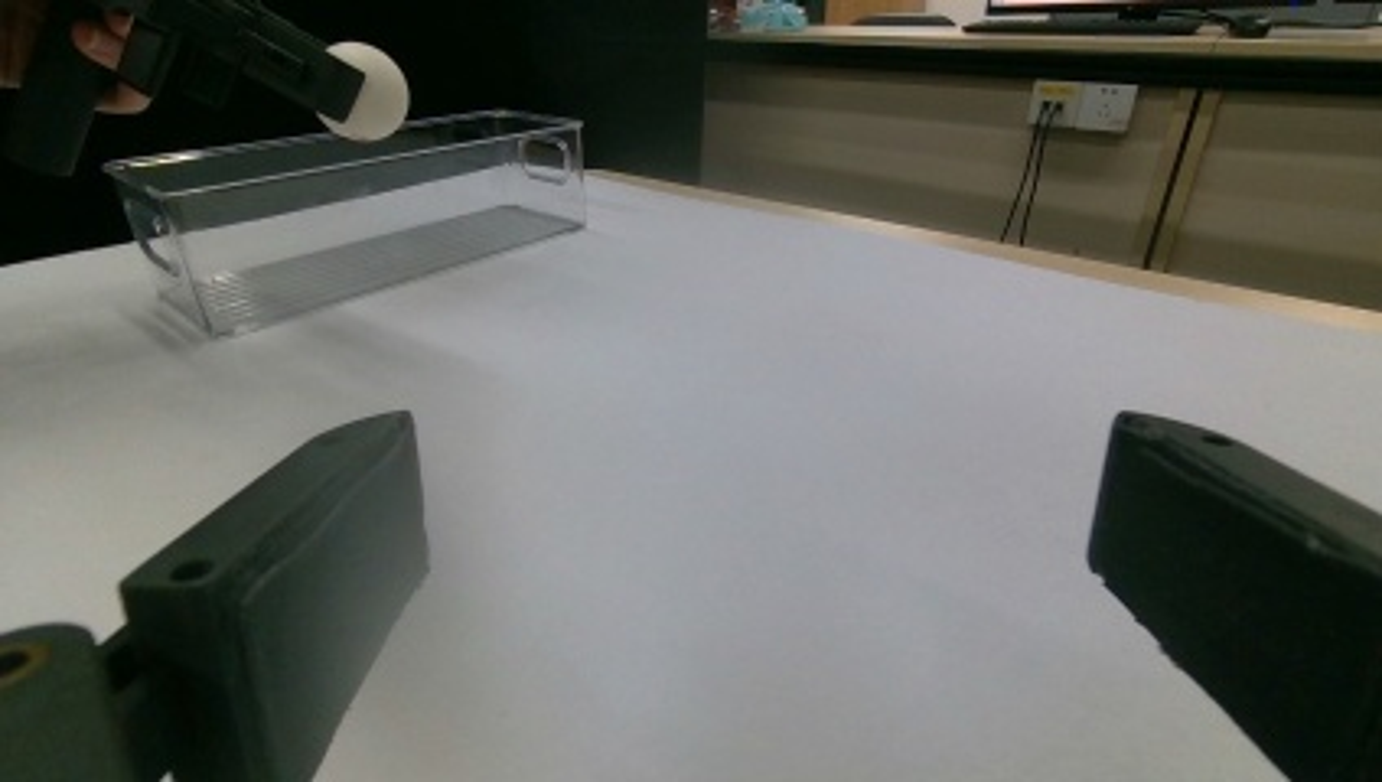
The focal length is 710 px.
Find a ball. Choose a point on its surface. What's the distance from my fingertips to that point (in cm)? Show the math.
Where the fingertips would meet: pixel (745, 431), depth ~ 11.2 cm
Ball: pixel (369, 86), depth ~ 29.4 cm
Forward = object depth - fingertip depth = 29.4 - 11.2 = 18.2 cm
Right of the fingertips ~ -14.2 cm
Down from the fingertips ~ -13.3 cm
Distance = sqrt(forward**2 + right**2 + down**2) = sqrt(18.2**2 + (-14.2)**2 + (-13.3)**2) = 26.6 cm
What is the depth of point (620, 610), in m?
0.20
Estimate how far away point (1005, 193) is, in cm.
150.2
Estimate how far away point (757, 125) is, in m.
1.81
